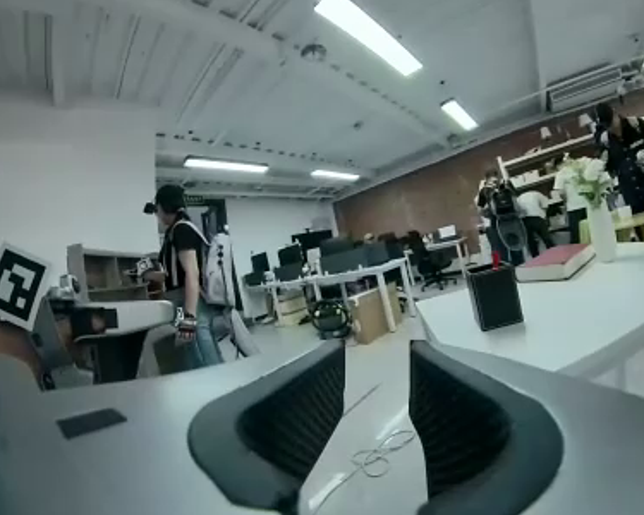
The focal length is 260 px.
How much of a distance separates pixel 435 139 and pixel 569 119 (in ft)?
8.001

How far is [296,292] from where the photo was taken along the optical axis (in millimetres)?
4626

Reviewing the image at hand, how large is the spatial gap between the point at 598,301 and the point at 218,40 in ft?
8.248

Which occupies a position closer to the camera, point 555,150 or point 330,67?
point 330,67

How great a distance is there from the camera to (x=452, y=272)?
4.535 m

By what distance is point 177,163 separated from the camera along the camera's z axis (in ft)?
12.060

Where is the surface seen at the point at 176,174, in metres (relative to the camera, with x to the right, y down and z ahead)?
(-2.340, -1.224, 3.825)

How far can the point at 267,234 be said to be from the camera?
501.5 cm

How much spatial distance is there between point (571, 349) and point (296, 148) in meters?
4.372

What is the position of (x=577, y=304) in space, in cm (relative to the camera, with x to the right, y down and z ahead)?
(49.1, 11.7, 36.4)

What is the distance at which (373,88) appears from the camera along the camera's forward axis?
8.857ft

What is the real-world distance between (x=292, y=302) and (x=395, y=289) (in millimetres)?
2073

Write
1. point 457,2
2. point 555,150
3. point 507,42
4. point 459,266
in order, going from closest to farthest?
point 457,2 < point 507,42 < point 555,150 < point 459,266

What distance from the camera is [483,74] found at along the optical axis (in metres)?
2.434

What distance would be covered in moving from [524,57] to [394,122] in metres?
2.158

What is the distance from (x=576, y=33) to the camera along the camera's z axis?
139.9 cm

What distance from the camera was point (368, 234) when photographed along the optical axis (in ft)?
16.592

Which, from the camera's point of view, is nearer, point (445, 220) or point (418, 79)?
point (418, 79)

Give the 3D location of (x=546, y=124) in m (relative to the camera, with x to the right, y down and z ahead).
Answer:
(3.723, -2.157, 2.947)

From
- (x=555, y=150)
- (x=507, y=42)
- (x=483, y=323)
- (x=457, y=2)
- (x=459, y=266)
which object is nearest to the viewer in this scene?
(x=483, y=323)

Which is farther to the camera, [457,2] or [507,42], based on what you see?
[507,42]

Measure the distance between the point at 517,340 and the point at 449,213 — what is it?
444.6cm

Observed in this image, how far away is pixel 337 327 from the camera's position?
9.983 ft
